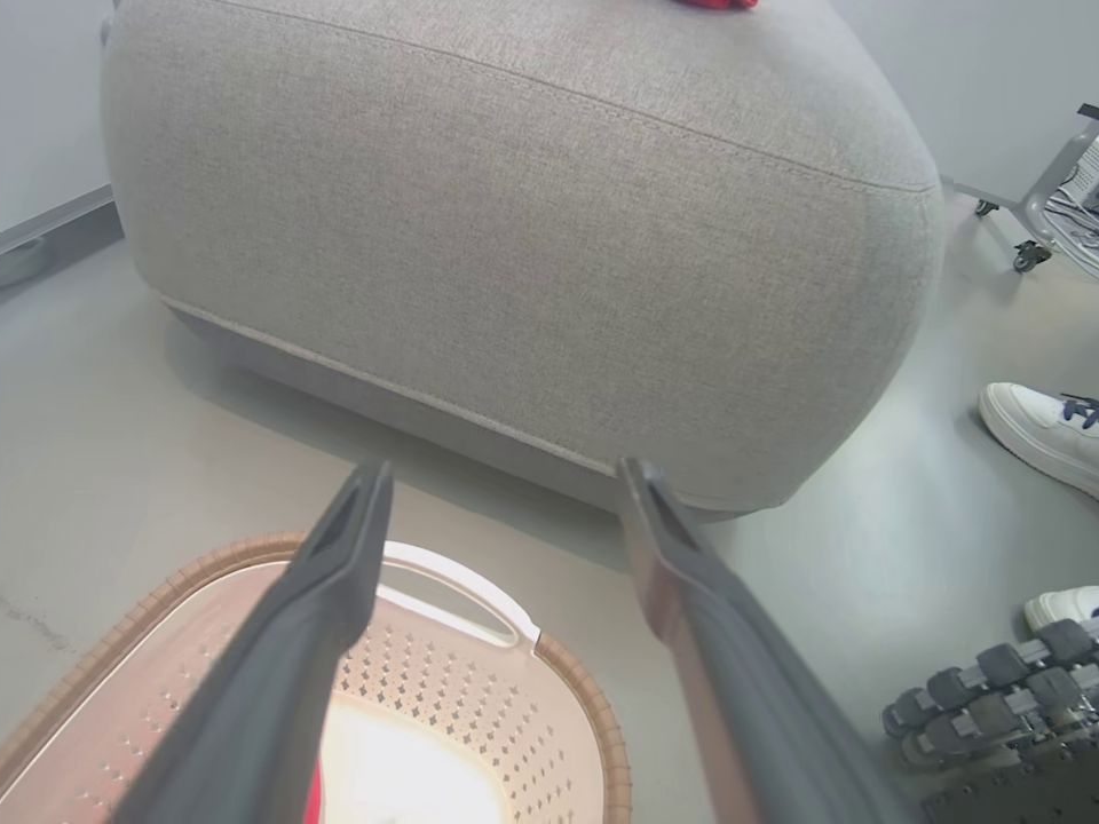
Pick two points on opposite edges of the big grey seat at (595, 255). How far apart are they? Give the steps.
Real span ≈ 52.6 cm
Edges: (134, 255), (940, 255)
Span in the image = 940 - 134 = 806 px
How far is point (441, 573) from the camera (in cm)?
24.7
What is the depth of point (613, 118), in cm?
27.4
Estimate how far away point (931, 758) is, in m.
0.330
